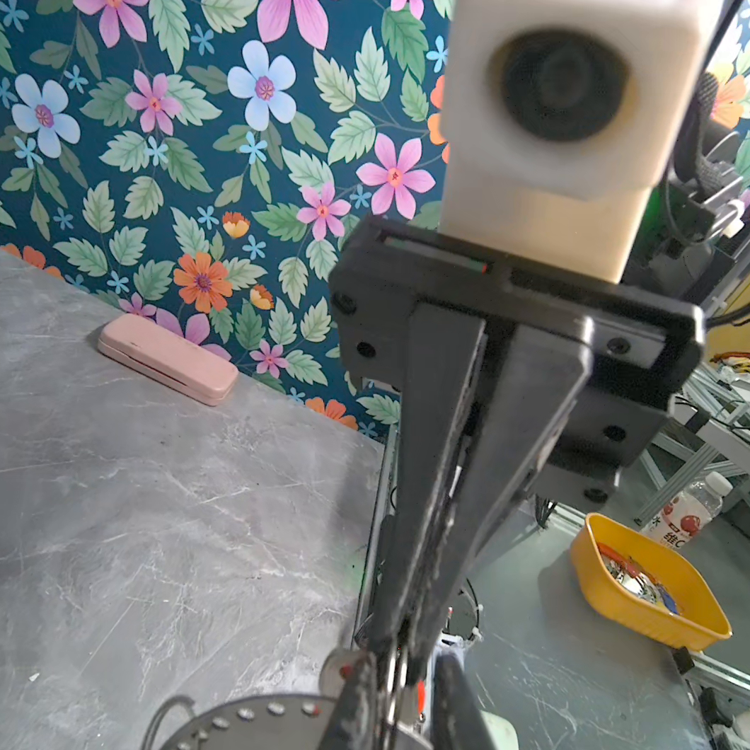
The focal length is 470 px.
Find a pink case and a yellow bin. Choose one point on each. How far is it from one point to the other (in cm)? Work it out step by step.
Pink case: pixel (136, 344), depth: about 60.4 cm
Yellow bin: pixel (698, 627), depth: about 68.4 cm
Difference in the image plane: about 84.9 cm
Depth difference = 68.4 - 60.4 = 8.0 cm
Straight-line distance = sqrt(difference in the image plane^2 + depth difference^2) = sqrt(84.9^2 + 8.0^2) = 85.3 cm
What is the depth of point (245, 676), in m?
0.41
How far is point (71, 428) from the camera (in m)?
0.50
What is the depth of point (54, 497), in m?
0.44
